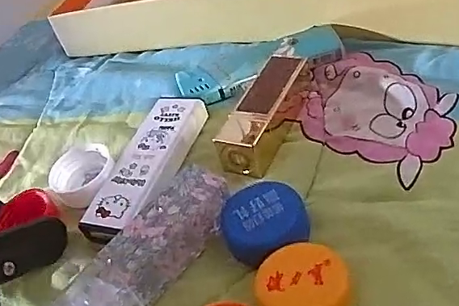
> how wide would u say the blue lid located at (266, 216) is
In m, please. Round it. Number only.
0.03
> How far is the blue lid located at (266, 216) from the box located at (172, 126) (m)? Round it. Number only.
0.07
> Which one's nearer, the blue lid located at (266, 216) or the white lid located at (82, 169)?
blue lid
